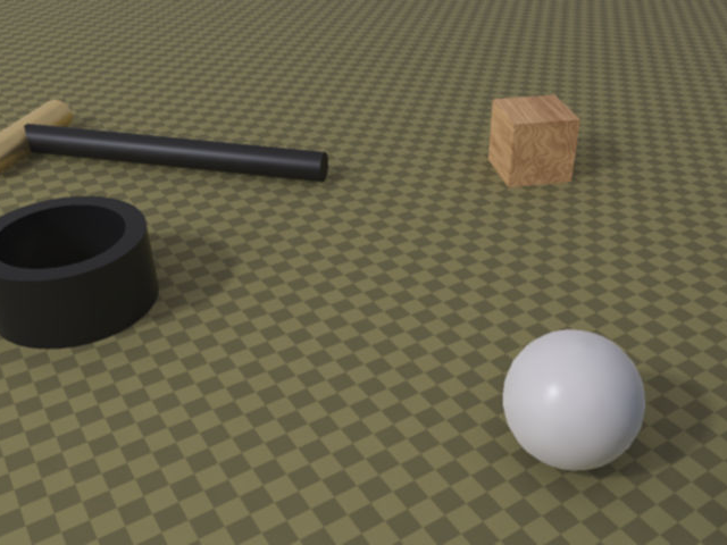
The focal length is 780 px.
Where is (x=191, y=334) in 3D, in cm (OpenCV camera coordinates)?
(-10.3, 3.7, 47.3)

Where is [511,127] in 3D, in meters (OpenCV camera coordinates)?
(0.116, -0.114, 0.604)

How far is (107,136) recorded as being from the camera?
0.661 metres

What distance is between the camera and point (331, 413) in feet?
1.355

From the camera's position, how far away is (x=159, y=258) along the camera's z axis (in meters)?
0.545

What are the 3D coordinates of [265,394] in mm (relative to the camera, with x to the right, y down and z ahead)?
(-53, 67, 427)

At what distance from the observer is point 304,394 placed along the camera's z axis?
42.6cm

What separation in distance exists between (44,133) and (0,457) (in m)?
0.359

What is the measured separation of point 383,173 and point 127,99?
308 millimetres

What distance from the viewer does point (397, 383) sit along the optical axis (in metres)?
0.432

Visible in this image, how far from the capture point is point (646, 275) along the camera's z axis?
0.517 metres

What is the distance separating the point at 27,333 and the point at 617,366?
32.8 cm

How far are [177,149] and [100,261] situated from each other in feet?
0.707

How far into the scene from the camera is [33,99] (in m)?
0.801

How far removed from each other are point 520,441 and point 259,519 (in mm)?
126

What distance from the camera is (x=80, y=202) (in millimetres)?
513

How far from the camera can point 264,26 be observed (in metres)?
1.012
